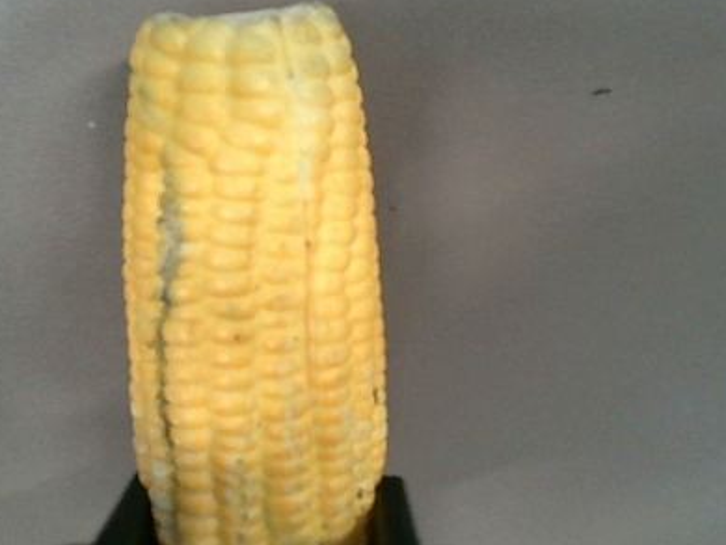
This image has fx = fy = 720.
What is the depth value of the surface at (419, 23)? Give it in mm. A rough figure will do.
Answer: around 142 mm
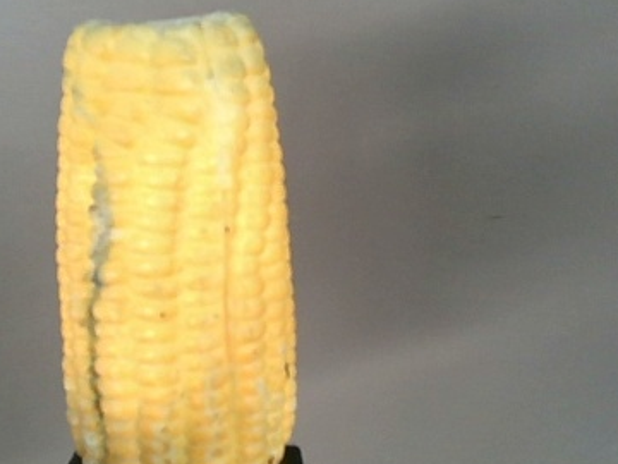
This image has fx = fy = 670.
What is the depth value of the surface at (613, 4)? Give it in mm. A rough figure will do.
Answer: around 323 mm
